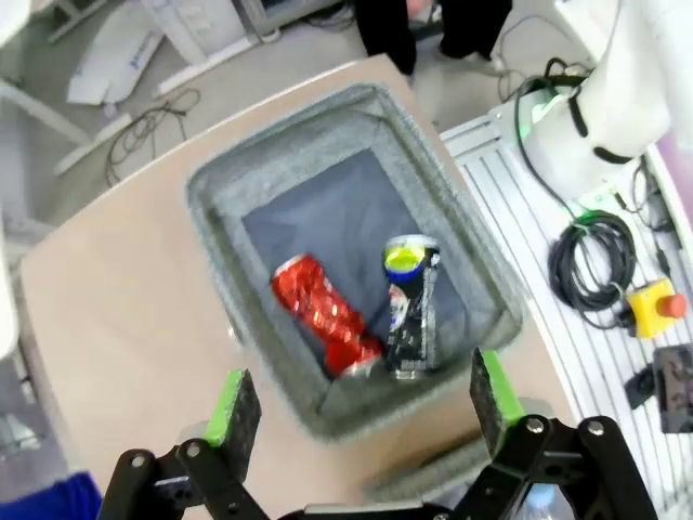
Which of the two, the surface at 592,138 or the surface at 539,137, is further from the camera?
the surface at 539,137
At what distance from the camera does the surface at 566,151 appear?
445 millimeters
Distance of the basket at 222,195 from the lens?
395 millimeters
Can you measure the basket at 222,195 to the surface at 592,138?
429 millimeters
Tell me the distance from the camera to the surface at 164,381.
405 millimeters
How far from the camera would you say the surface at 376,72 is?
431 millimeters
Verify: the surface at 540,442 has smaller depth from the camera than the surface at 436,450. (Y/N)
Y
